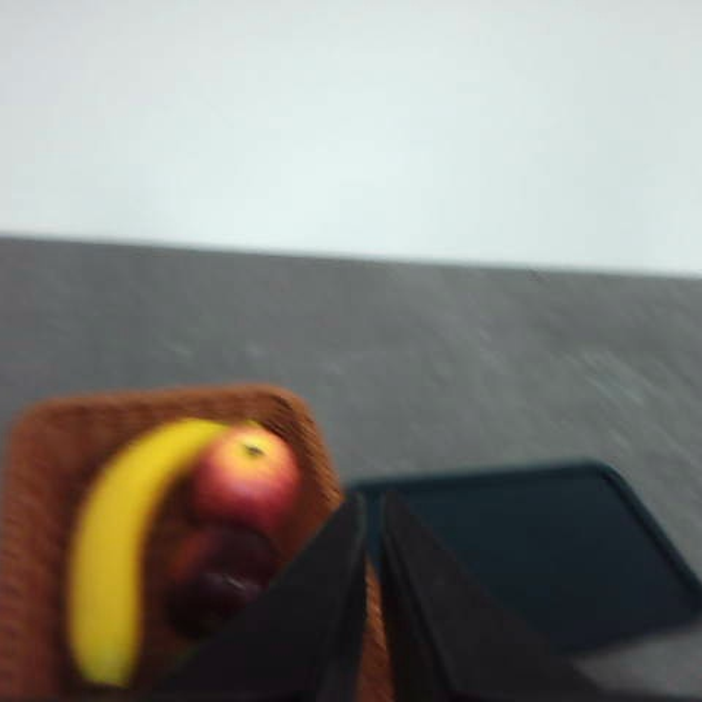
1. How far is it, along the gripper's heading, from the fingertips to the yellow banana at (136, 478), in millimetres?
About 260 mm, forward only.
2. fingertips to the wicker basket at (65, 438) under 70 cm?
Yes.
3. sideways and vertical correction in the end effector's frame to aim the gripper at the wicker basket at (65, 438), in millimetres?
In the gripper's own frame, pointing the fingers straight at the wicker basket at (65, 438) calls for a shift of 206 mm to the left and 138 mm down.
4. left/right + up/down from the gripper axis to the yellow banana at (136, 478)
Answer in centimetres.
It's 15.0 cm to the left and 15.1 cm down in the gripper's frame.
